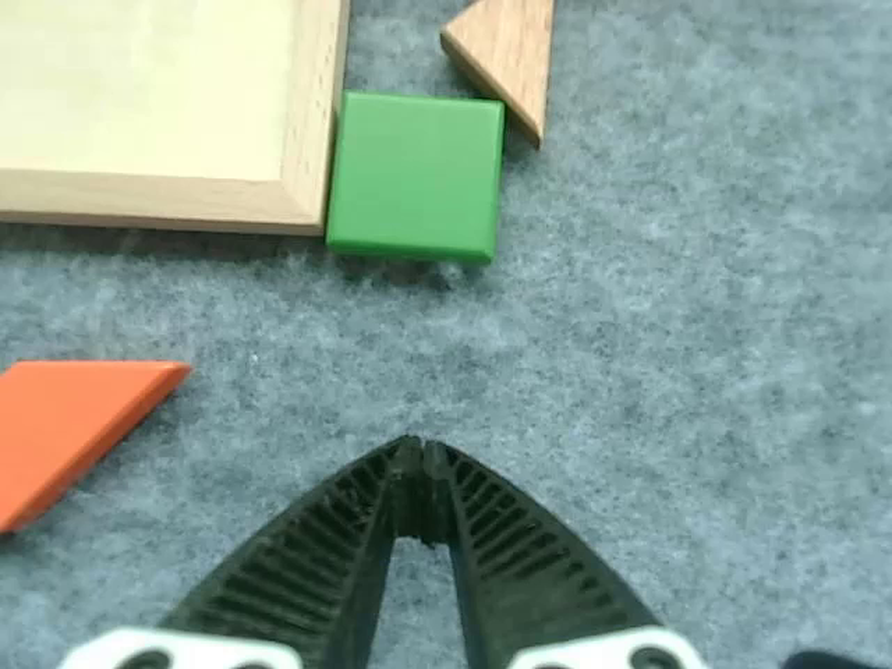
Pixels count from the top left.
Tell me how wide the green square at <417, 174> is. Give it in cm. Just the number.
3.5
